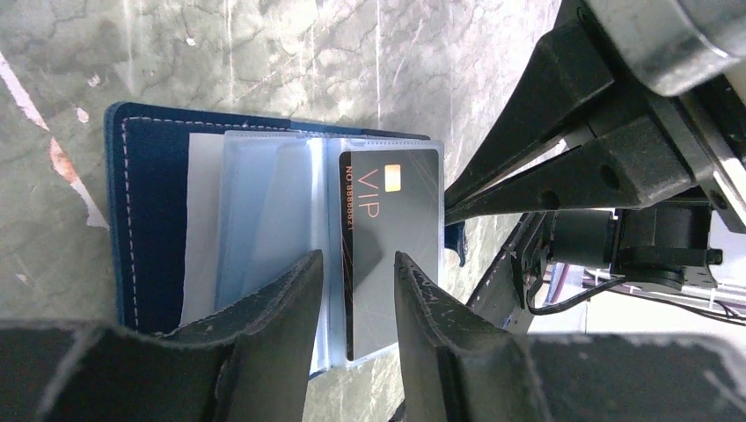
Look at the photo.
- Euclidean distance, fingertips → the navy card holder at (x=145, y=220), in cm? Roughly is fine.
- about 7 cm
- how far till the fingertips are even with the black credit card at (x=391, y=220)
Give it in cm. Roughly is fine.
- about 2 cm
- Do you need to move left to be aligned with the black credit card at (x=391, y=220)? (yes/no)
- no
